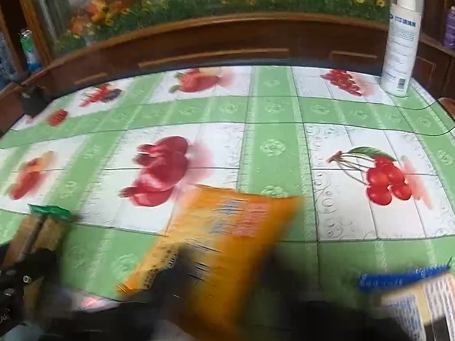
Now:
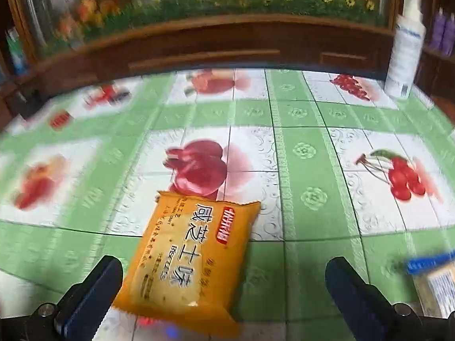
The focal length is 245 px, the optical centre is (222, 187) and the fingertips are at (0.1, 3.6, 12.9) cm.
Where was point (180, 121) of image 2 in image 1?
[157, 118]
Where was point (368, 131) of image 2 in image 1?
[351, 127]
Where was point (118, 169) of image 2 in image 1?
[93, 164]
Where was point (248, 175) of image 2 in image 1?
[208, 171]
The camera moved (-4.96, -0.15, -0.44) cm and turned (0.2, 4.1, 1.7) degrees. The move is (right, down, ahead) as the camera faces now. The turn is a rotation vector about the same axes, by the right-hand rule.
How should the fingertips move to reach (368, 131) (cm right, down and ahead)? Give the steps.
In image 1: (351, 127)
Lens distortion: too large to triangulate
Depth: about 23.9 cm
Right of the camera: about 16.6 cm
Down from the camera: about -6.4 cm
Offset = (right, down, depth) - fingertips = (16.6, -6.4, 23.9) - (0.1, 3.6, 12.9) = (16.5, -10.0, 11.0) cm
Between the fingers? no
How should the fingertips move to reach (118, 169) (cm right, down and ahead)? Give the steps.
In image 1: (93, 164)
Lens distortion: too large to triangulate
Depth: about 23.1 cm
Right of the camera: about -10.6 cm
Down from the camera: about -1.8 cm
Offset = (right, down, depth) - fingertips = (-10.6, -1.8, 23.1) - (0.1, 3.6, 12.9) = (-10.7, -5.4, 10.2) cm
Between the fingers? no
